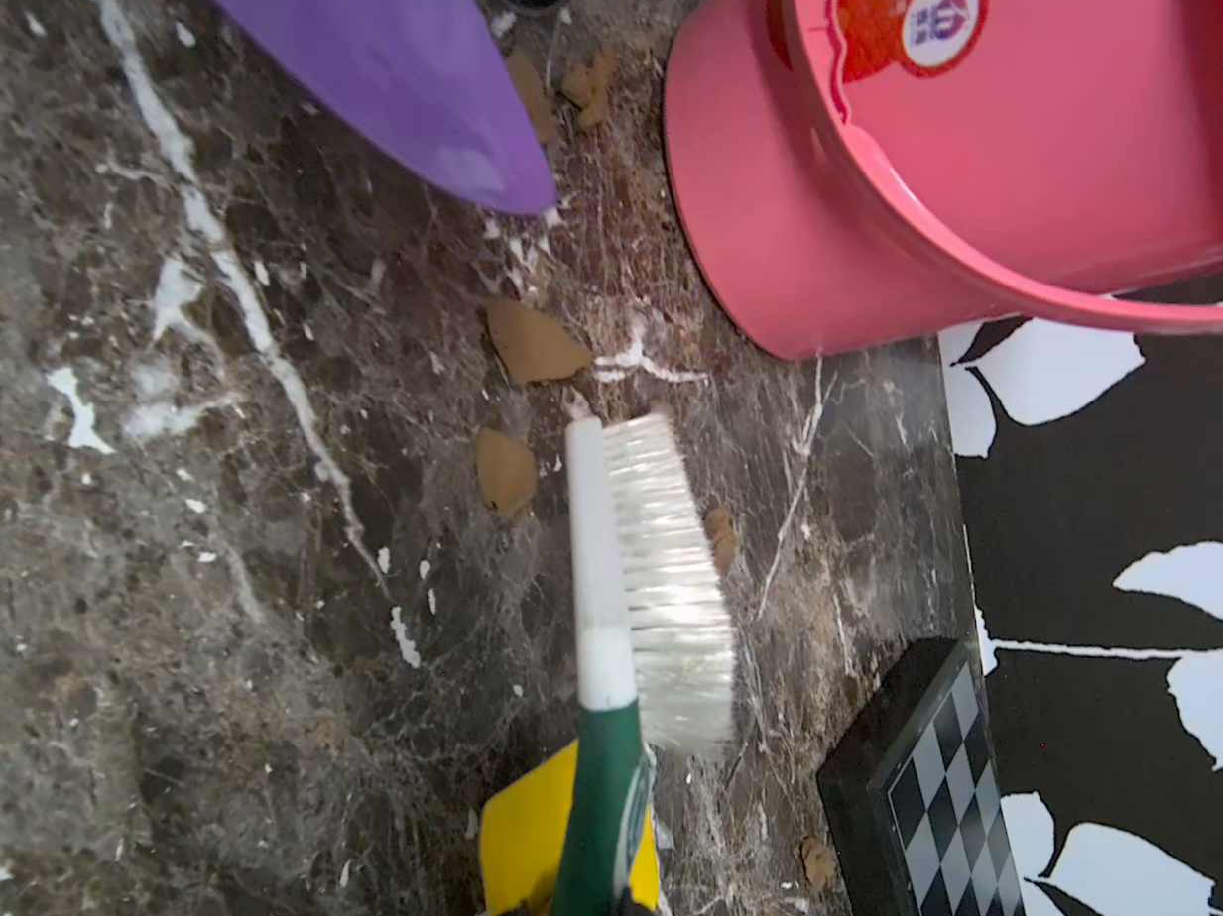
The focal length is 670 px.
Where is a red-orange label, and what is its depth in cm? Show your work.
Position in the image: (912, 5)
Opposite edges: (838, 13), (986, 5)
Size in pixels = √((986 − 838)² + (13 − 5)²) = 148 px
Real size ≈ 4.3 cm
Depth = focal length × real size ÷ size in pixels = 670 × 4.3 ÷ 148 = 19.5 cm
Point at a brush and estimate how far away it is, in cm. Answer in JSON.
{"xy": [654, 617], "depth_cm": 12.1}
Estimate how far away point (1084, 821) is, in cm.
50.5
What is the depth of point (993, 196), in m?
0.21
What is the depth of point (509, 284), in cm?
22.8
